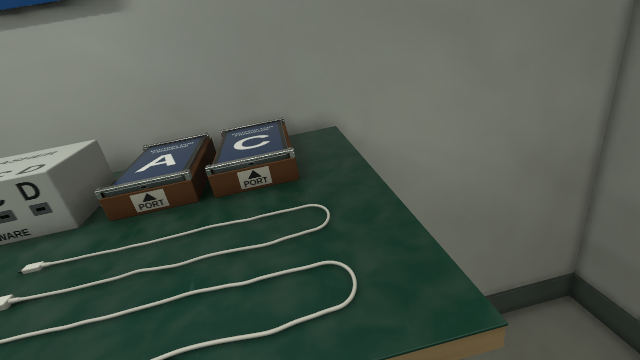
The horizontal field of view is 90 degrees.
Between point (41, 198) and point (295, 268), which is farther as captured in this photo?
point (41, 198)

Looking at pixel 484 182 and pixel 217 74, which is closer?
pixel 217 74

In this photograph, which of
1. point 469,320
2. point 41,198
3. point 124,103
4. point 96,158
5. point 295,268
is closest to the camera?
point 469,320

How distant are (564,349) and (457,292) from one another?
109.6 cm

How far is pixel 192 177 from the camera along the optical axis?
511 millimetres

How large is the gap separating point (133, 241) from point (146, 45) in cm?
43.4

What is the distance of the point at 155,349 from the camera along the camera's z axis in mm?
271

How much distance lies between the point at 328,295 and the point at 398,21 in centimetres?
65.4

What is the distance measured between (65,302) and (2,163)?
366 millimetres

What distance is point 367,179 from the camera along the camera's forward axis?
0.493m

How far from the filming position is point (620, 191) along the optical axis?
0.939 metres

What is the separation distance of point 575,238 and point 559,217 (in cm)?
13.2

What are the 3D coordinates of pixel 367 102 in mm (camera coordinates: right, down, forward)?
(116, -189, 788)

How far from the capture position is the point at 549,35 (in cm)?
79.9

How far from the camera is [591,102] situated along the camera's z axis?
89.7 cm

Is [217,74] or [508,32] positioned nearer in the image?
[217,74]

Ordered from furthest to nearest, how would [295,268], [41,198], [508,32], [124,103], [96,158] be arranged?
[508,32] → [124,103] → [96,158] → [41,198] → [295,268]

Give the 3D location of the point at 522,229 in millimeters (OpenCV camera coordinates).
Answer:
(654, 160, 1043)

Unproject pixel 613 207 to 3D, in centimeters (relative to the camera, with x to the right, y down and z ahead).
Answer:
(88.2, 8.3, 97.0)

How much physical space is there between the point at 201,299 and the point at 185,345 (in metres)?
0.051

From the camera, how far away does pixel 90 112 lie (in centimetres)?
69.2

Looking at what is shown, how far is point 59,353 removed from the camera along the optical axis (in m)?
0.284

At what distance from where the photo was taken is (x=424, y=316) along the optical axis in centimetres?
25.8
